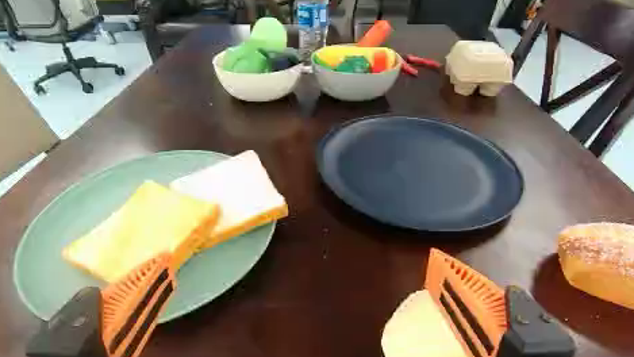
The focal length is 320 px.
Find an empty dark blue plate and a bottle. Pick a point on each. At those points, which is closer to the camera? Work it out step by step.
Empty dark blue plate: at (419, 173), depth ~ 42.1 cm
Bottle: at (314, 10), depth ~ 62.8 cm
Depths: 42.1 < 62.8
Closer to the camera: empty dark blue plate
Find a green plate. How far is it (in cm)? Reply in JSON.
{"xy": [60, 212], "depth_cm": 35.6}
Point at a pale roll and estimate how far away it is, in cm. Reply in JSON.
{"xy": [430, 342], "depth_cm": 21.0}
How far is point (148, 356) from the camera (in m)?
0.25
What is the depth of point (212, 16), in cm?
224.7
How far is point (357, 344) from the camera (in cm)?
25.4
